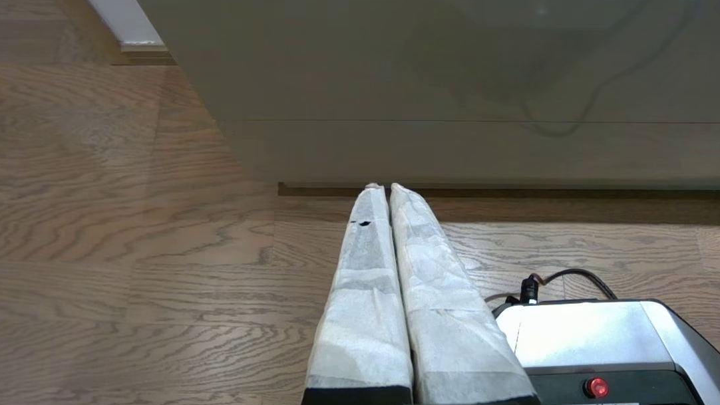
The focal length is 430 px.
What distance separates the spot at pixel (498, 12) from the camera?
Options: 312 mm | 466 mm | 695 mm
466 mm
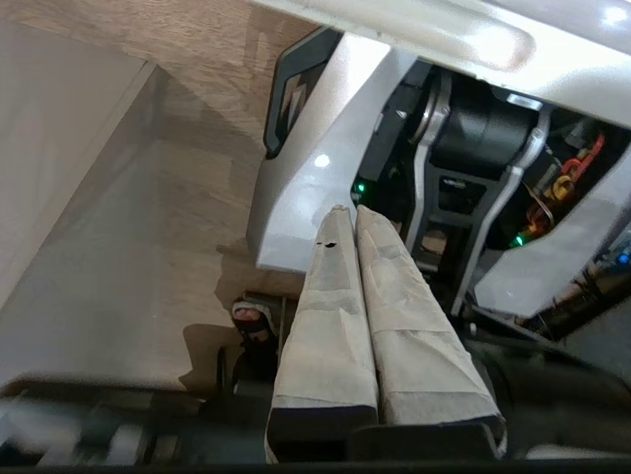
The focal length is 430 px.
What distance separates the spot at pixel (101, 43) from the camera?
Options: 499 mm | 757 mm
757 mm
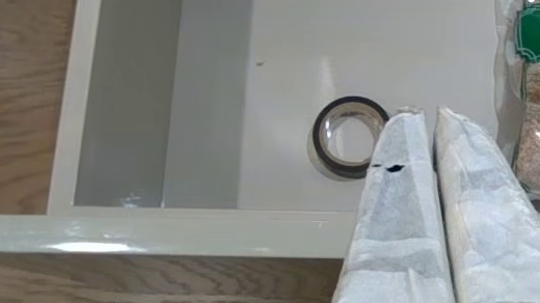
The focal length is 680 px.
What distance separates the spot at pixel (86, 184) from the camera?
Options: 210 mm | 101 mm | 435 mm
435 mm
